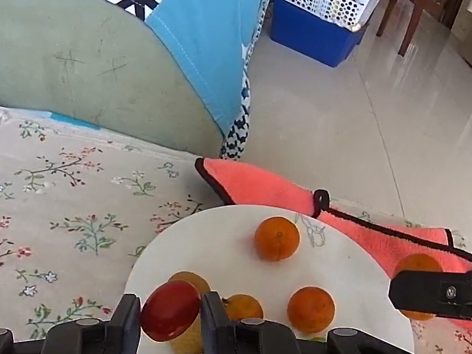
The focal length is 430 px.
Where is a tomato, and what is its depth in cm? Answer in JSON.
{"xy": [172, 307], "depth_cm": 14.8}
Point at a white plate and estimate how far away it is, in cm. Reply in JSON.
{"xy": [209, 243], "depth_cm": 31.2}
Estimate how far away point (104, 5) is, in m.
0.355
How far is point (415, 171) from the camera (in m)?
1.143
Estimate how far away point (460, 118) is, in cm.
161.2
